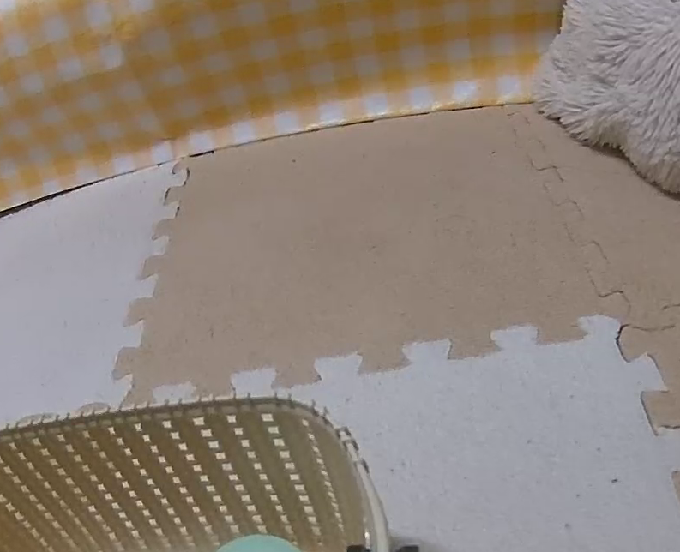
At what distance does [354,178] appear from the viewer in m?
0.480

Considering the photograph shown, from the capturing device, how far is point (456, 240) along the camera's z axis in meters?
0.399

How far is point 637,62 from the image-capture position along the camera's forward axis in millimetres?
371

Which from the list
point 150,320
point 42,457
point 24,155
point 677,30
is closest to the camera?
point 42,457

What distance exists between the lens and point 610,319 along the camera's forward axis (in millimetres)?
324

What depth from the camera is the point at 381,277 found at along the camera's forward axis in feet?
1.262

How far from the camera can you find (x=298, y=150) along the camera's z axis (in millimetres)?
532

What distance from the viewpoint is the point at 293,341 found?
35.7 centimetres

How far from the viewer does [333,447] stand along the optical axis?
181 millimetres

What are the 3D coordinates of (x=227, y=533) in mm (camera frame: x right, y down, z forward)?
(-44, 95, 224)

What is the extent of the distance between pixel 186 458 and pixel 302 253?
0.753ft

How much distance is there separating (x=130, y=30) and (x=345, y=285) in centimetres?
28.0

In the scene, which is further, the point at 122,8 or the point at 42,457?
the point at 122,8

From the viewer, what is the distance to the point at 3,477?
0.221 m

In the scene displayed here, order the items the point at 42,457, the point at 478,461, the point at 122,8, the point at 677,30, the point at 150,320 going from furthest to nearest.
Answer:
the point at 122,8 → the point at 150,320 → the point at 677,30 → the point at 478,461 → the point at 42,457

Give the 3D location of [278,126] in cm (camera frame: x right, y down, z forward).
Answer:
(-5.5, -13.4, 55.8)

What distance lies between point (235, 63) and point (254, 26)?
4.0cm

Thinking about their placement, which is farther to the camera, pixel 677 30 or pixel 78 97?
pixel 78 97

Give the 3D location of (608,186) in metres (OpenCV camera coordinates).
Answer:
(0.184, -0.068, 0.417)

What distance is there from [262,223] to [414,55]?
0.200 m

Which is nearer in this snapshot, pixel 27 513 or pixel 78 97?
pixel 27 513

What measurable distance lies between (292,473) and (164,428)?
1.77 inches

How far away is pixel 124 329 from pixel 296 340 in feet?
0.404
